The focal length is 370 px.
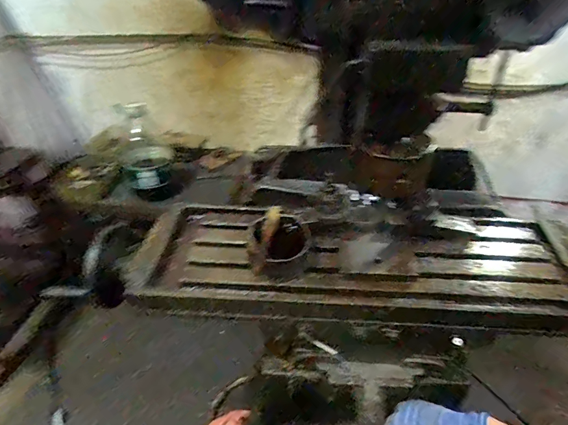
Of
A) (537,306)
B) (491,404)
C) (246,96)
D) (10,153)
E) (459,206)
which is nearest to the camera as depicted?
(537,306)

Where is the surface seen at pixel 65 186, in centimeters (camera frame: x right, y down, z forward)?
(-84.4, -10.2, 150.9)

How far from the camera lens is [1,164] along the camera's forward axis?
4.628ft

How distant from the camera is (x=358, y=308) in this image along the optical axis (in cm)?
60.1

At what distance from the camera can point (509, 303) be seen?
57.9cm

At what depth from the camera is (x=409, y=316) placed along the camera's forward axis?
607mm

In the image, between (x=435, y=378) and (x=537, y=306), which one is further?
(x=435, y=378)

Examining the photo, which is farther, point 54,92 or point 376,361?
point 54,92

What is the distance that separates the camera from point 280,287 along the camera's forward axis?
623 mm

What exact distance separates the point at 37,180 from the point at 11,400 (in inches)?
32.24

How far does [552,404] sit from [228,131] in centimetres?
190.1

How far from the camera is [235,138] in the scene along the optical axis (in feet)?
7.097

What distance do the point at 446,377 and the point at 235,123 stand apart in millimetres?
1732

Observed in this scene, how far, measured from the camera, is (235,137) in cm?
215.5

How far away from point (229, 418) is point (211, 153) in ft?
4.189

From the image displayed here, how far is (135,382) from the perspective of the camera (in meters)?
1.344

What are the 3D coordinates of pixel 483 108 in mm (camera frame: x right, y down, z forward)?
(292, -153, 523)

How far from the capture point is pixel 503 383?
63.3 centimetres

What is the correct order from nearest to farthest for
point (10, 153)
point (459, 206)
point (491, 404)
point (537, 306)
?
1. point (537, 306)
2. point (491, 404)
3. point (459, 206)
4. point (10, 153)

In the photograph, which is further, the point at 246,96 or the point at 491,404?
the point at 246,96

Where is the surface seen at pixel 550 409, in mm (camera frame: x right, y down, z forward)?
(459, 340, 606)

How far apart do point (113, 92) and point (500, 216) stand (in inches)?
78.42

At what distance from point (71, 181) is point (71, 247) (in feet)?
0.955
